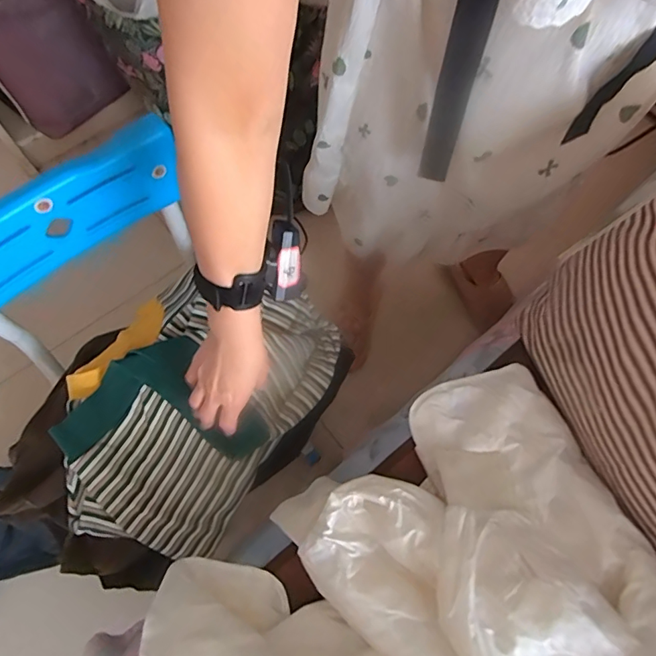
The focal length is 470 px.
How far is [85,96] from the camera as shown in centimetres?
111.6

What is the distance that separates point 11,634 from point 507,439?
3.433ft

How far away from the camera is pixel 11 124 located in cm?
108.5

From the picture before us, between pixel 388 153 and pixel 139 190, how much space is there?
310 millimetres

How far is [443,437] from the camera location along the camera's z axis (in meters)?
0.555

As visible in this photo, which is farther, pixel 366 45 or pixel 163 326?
pixel 163 326

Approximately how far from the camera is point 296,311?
657 mm

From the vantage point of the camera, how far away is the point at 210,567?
0.492 m

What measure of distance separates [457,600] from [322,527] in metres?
0.140

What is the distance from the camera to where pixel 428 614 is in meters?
0.445

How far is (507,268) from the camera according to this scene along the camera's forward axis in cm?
106.9

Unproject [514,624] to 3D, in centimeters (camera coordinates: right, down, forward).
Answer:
(15.5, 24.7, 40.5)

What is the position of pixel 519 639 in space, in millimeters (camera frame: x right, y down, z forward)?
(159, 260, 406)

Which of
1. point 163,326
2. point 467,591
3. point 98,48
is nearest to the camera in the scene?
point 467,591

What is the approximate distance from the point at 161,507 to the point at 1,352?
2.398 feet

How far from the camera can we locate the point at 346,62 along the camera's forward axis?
19.31 inches

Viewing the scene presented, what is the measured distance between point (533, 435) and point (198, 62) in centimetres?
50.6

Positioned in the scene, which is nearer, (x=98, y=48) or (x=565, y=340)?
(x=565, y=340)

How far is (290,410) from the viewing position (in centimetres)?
60.7

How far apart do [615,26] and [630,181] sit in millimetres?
617

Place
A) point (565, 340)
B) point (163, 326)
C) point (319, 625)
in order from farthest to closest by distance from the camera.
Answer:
point (163, 326) → point (565, 340) → point (319, 625)

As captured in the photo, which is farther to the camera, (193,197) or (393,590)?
(393,590)

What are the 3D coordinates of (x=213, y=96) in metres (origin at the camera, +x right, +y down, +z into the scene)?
(-0.064, -0.129, 0.255)
